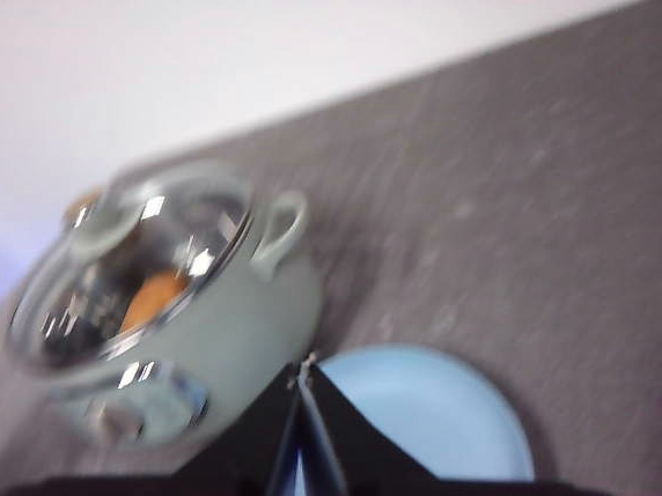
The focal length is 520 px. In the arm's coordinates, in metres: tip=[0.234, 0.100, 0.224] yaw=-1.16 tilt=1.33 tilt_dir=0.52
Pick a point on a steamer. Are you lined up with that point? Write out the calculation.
Steamer: pixel (171, 306)
Where the gripper would land if lowered vertically: below the image
Error right in the image ≈ -0.127 m
Error up in the image ≈ 0.172 m
Image right, in the arm's axes = (cos(yaw), sin(yaw)) = (cos(-1.16), sin(-1.16)) = (0.399, -0.917)
Image up, in the arm's axes = (-sin(yaw), cos(yaw)) = (0.917, 0.399)
Move = error right * image right + error up * image up = -0.127 * (0.399, -0.917) + 0.172 * (0.917, 0.399) = (0.107, 0.185) m
Target = tip + move = (0.234, 0.100) + (0.107, 0.185) = (0.341, 0.285) m
Length of the move = sqrt(0.107^2 + 0.185^2) = 0.214 m
Lined up (within 0.02 m)? 0.214 >= 0.02, so no
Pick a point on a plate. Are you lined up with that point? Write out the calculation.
Plate: pixel (431, 417)
Where the gripper would land if lowered vertically: below the image
Error right in the image ≈ 0.003 m
Error up in the image ≈ 0.133 m
Image right, in the arm's axes = (cos(yaw), sin(yaw)) = (cos(-1.16), sin(-1.16)) = (0.399, -0.917)
Image up, in the arm's axes = (-sin(yaw), cos(yaw)) = (0.917, 0.399)
Move = error right * image right + error up * image up = 0.003 * (0.399, -0.917) + 0.133 * (0.917, 0.399) = (0.123, 0.050) m
Target = tip + move = (0.234, 0.100) + (0.123, 0.050) = (0.357, 0.150) m
Length of the move = sqrt(0.123^2 + 0.050^2) = 0.133 m
Lined up (within 0.02 m)? 0.133 >= 0.02, so no
